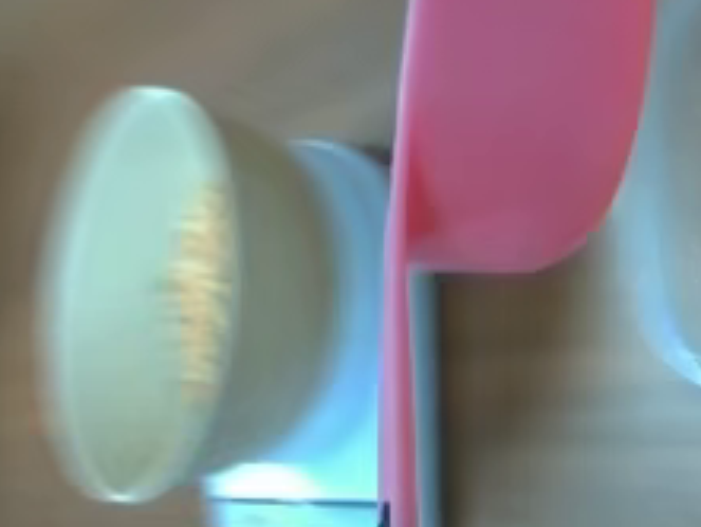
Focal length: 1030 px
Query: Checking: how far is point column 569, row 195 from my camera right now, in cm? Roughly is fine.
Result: 13 centimetres.
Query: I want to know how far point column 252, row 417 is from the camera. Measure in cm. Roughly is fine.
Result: 38 centimetres.
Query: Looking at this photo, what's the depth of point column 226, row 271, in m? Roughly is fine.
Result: 0.36 metres.
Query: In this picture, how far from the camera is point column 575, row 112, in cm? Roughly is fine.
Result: 13 centimetres.
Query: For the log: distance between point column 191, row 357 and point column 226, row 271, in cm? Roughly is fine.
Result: 13 centimetres.
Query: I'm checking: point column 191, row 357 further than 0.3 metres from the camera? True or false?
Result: True.
